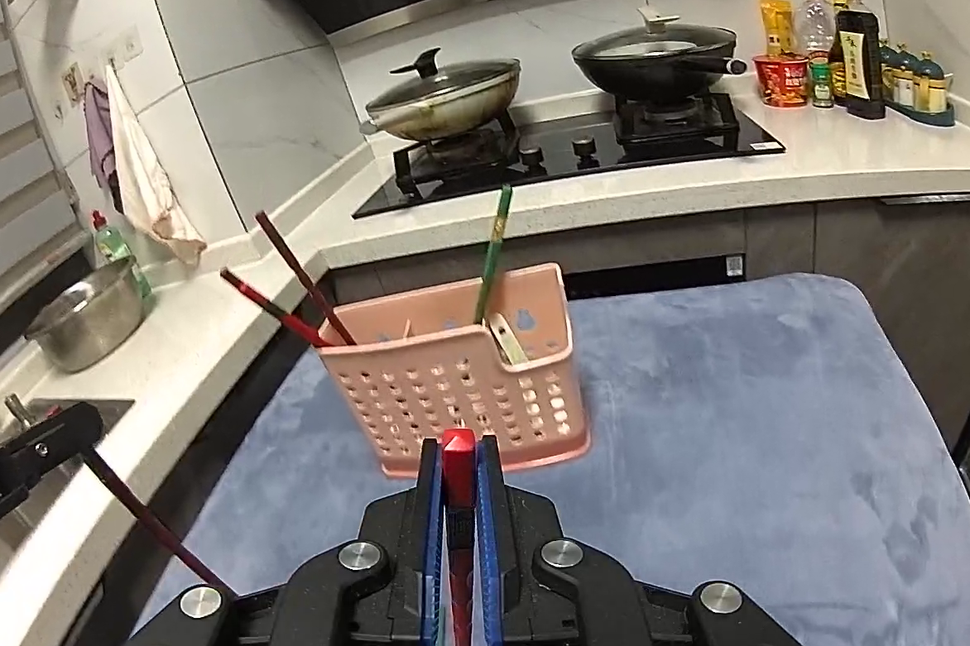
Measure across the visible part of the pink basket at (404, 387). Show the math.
Physical span: about 17.5 cm
Opposite edges: (347, 402), (572, 359)
Span in the image = sqrt((572 - 347)^2 + (402 - 359)^2) = 229 px
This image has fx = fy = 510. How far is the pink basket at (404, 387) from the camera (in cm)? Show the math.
Distance from the camera = focal length * physical span / span in the image = 510 * 17.5 / 229 = 39.0 cm
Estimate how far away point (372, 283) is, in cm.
86.3
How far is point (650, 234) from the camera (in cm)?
70.2
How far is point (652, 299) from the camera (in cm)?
53.9
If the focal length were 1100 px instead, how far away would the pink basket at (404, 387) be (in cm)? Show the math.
Distance from the camera = focal length * physical span / span in the image = 1100 * 17.5 / 229 = 84.1 cm
